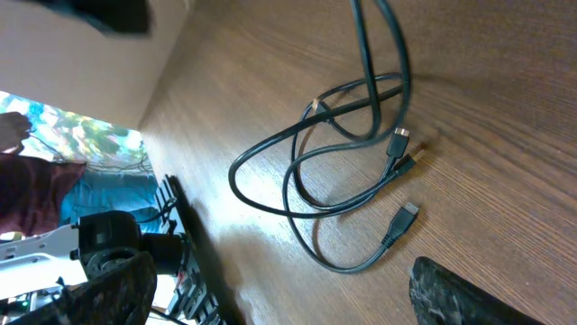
Q: Tell me if the point at x=95, y=165 is beyond 590 cm from the camera. True or false?
A: False
Q: Which one is closer to the lens, the point at x=254, y=201 or the point at x=549, y=13, in this image?
A: point at x=549, y=13
Q: the depth at the point at x=482, y=76 in cm? A rough figure will do. Number only.
A: 25
